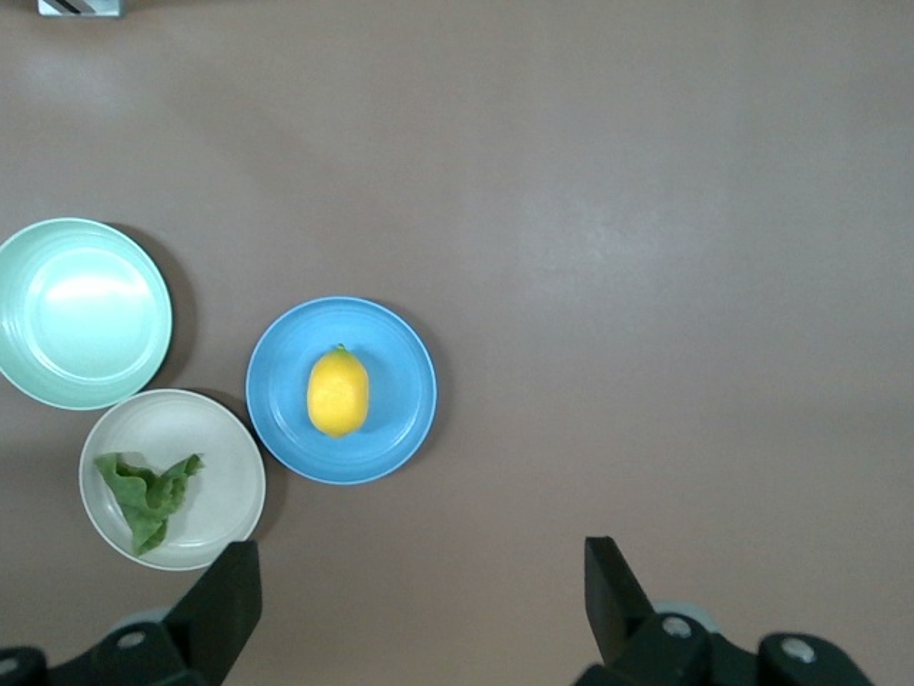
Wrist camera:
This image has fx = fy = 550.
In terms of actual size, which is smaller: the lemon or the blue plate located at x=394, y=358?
the lemon
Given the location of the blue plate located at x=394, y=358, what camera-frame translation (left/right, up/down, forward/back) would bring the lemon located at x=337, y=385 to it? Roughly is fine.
5 centimetres right, 3 centimetres up, 5 centimetres forward
